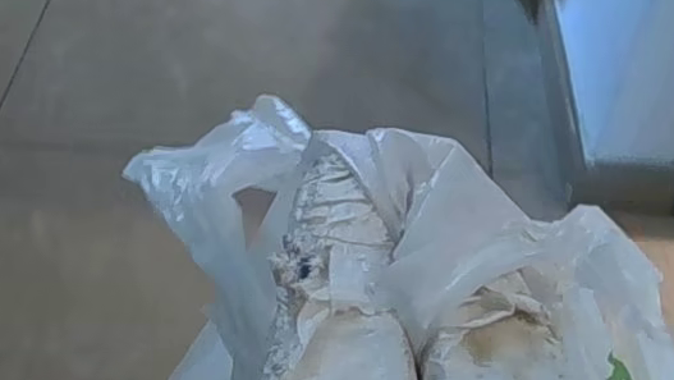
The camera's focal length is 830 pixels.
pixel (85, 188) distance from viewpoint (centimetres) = 96.7
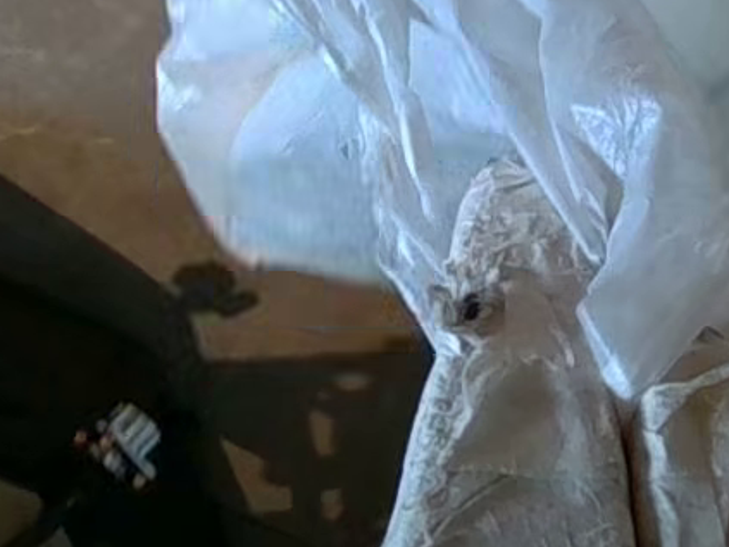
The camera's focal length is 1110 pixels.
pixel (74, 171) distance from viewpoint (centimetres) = 66.3
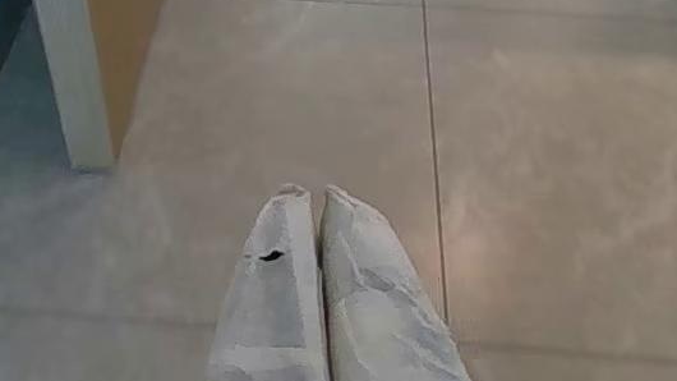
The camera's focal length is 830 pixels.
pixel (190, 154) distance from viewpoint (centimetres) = 107.2
